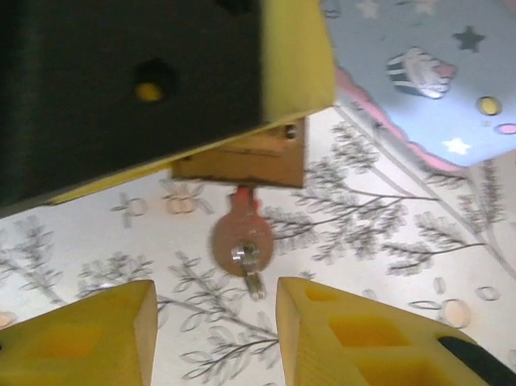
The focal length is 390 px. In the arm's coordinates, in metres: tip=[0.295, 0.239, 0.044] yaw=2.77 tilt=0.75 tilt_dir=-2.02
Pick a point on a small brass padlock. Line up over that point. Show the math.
Small brass padlock: at (240, 155)
Going straight down, the gripper lands at: (209, 293)
Offset right in the image ≈ 0.003 m
Offset up in the image ≈ 0.029 m
Image right, in the arm's axes = (cos(yaw), sin(yaw)) = (cos(2.77), sin(2.77)) = (-0.932, 0.363)
Image up, in the arm's axes = (-sin(yaw), cos(yaw)) = (-0.363, -0.932)
Move = offset right × image right + offset up × image up = 0.003 × (-0.932, 0.363) + 0.029 × (-0.363, -0.932) = (-0.013, -0.026) m
Target = tip + move = (0.295, 0.239) + (-0.013, -0.026) = (0.282, 0.213) m
Distance to move = √((-0.013)² + (-0.026)²) = 0.029 m
Lined up already (within 0.02 m)? 0.029 ≥ 0.02, so no
